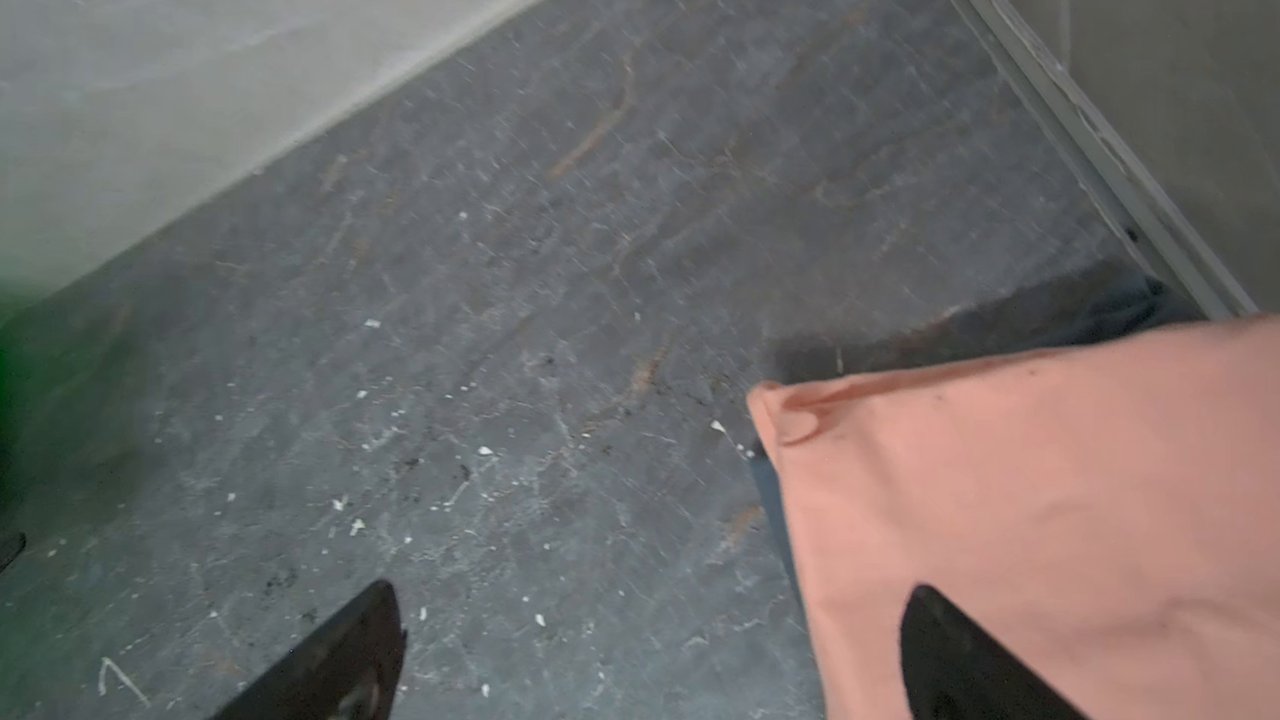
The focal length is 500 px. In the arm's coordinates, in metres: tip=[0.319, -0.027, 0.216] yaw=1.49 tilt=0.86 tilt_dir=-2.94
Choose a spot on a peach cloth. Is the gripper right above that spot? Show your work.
Peach cloth: pixel (1147, 496)
Going straight down, the gripper lands at: (762, 541)
Offset right in the picture ≈ 0.154 m
Offset up in the picture ≈ 0.018 m
Picture right, in the arm's axes = (cos(yaw), sin(yaw)) = (cos(1.49), sin(1.49)) = (0.081, 0.997)
Picture up, in the arm's axes = (-sin(yaw), cos(yaw)) = (-0.997, 0.081)
Move = offset right × picture right + offset up × picture up = 0.154 × (0.081, 0.997) + 0.018 × (-0.997, 0.081) = (-0.005, 0.155) m
Goal = tip + move = (0.319, -0.027) + (-0.005, 0.155) = (0.314, 0.128) m
Length of the move = √((-0.005)² + 0.155²) = 0.155 m
Lined up (within 0.02 m)? 0.155 ≥ 0.02, so no
